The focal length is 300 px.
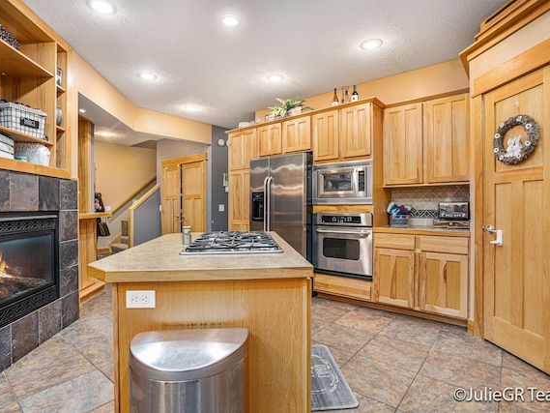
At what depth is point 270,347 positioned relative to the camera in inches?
50.6

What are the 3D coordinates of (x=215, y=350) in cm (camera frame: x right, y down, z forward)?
(-20, 49, 101)

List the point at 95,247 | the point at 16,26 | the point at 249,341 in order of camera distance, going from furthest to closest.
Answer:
the point at 95,247 → the point at 16,26 → the point at 249,341

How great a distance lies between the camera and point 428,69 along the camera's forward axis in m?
3.35

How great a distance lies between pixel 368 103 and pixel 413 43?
25.9 inches

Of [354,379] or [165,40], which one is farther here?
[165,40]

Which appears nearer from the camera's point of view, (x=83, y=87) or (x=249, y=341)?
(x=249, y=341)

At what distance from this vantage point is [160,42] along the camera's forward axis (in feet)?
9.29

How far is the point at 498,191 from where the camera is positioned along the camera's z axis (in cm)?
241

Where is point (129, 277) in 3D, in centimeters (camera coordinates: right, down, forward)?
(-56, 27, 115)

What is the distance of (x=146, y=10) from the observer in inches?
93.0

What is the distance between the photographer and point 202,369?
94 cm

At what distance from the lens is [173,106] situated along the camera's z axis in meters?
4.70

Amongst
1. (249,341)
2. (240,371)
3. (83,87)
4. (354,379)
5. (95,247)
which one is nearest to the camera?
(240,371)

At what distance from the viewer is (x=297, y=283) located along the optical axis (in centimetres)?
128

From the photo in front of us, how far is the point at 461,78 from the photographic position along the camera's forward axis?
125 inches

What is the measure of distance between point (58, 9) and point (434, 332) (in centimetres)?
416

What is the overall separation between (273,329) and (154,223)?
611cm

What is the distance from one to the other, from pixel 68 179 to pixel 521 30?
3956 millimetres

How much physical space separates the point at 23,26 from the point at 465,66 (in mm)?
3917

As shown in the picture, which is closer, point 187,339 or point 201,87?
point 187,339

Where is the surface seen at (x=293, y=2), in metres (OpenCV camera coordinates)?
(0.14, -1.56, 2.30)

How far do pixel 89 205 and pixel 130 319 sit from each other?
140 inches
